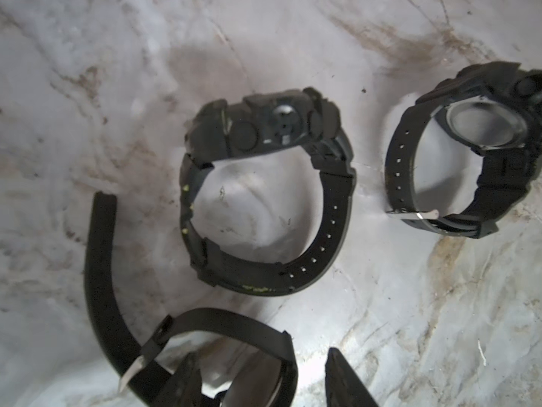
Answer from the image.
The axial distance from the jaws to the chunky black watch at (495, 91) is 69 mm.
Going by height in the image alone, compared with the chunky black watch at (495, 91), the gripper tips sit lower.
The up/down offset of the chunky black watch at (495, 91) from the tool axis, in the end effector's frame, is 85 mm up.
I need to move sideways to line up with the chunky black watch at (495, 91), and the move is 110 mm right.
